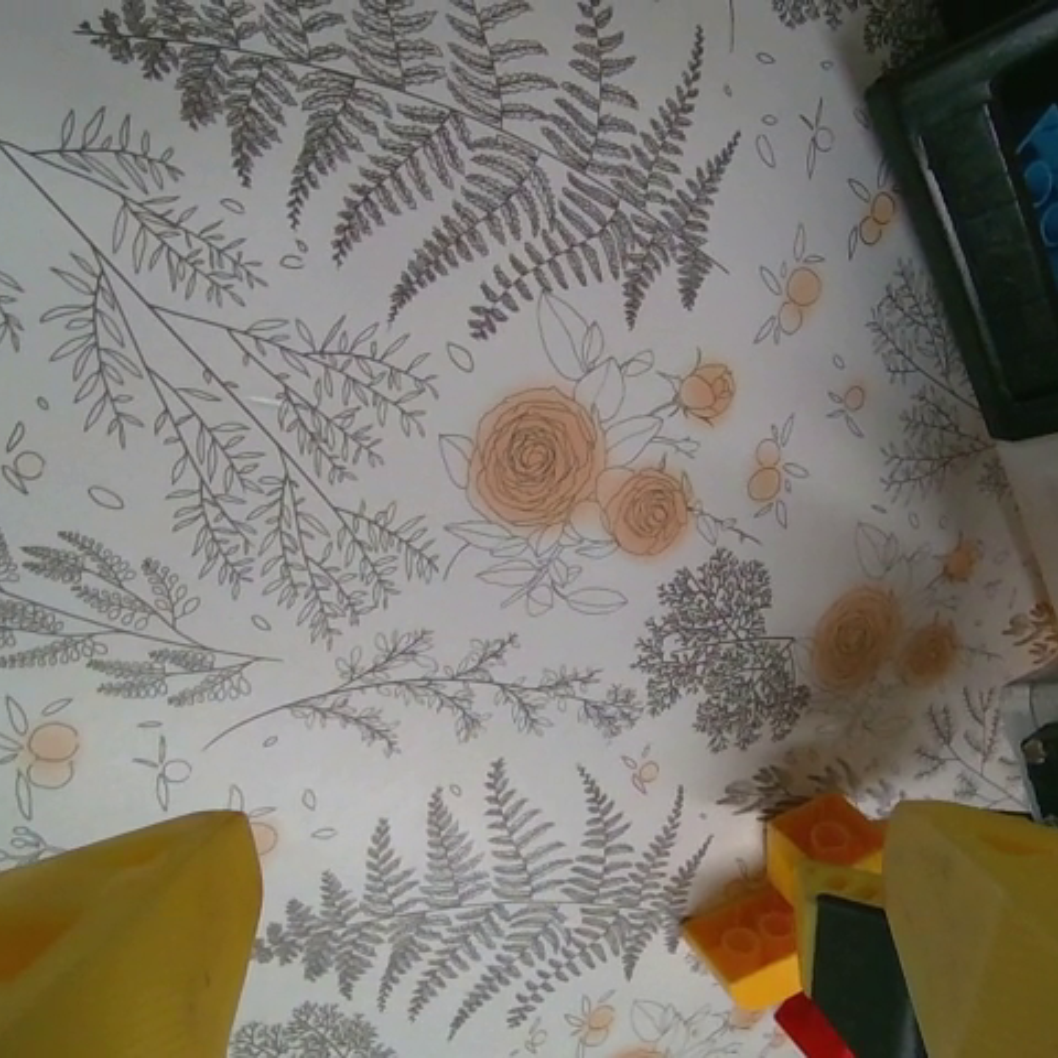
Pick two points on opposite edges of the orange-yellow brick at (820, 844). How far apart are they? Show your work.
Actual span ≈ 4.0 cm
Edges: (768, 864), (873, 824)
Span in the image = √((873 − 768)² + (864 − 824)²) = 112 px
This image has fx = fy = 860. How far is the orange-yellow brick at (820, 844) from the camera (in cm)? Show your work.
Depth = focal length × actual span / span in the image = 860 × 4.0 / 112 = 30.7 cm
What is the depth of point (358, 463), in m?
0.22
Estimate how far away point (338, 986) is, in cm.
25.8
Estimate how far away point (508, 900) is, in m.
0.28
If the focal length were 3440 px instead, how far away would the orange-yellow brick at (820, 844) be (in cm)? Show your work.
Depth = focal length × actual span / span in the image = 3440 × 4.0 / 112 = 122.9 cm
